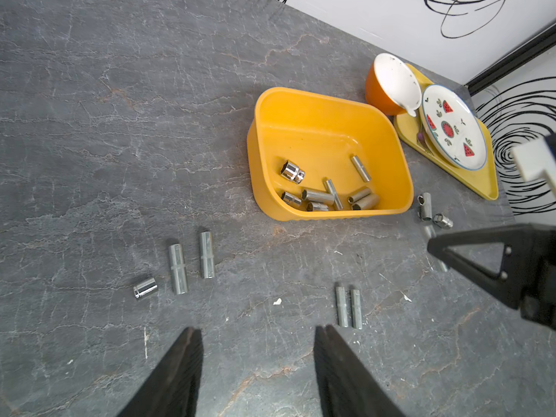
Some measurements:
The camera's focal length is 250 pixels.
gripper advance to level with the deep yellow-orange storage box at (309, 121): 13.2 in.
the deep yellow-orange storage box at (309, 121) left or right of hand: Right.
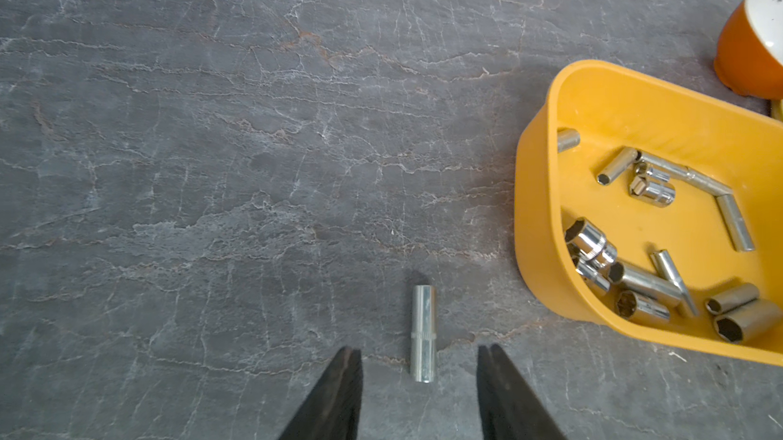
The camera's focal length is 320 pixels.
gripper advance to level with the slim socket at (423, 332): 2.5 in.
